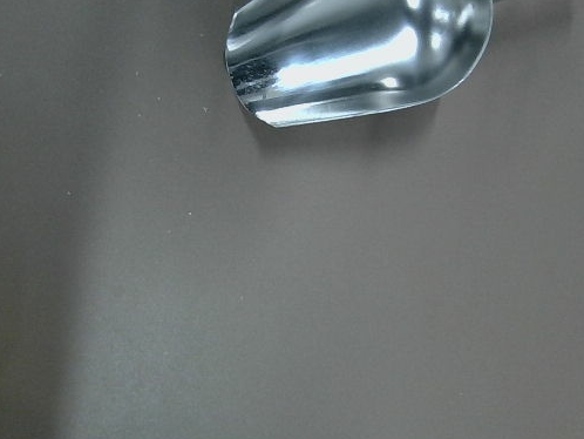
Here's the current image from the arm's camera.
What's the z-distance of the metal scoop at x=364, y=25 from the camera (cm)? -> 30.9
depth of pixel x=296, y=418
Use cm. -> 35.7
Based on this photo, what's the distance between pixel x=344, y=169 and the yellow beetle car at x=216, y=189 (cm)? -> not in frame
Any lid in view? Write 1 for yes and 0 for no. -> 0
